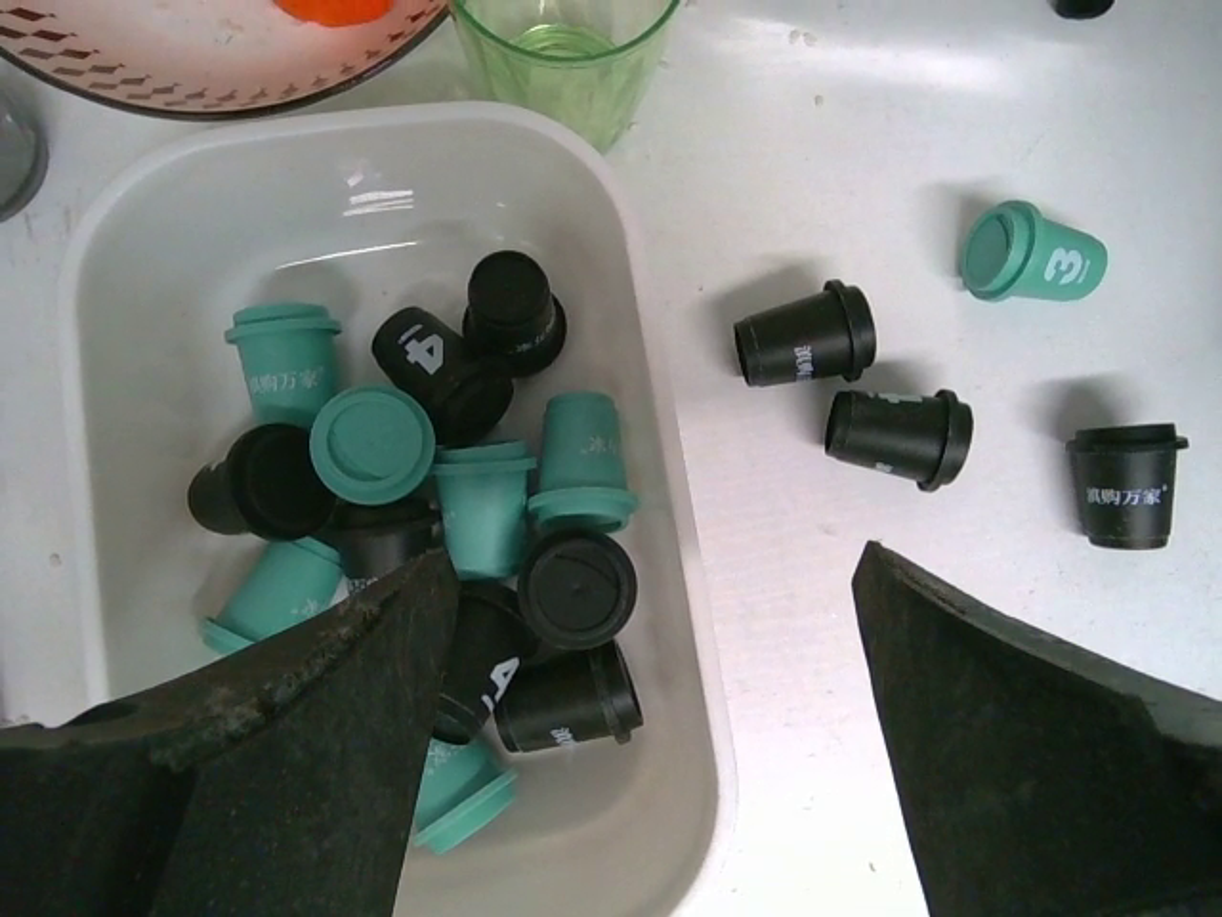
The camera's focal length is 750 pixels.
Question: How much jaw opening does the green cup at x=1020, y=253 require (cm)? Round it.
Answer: 3cm wide.

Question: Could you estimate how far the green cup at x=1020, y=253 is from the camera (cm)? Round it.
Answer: That's 26cm.

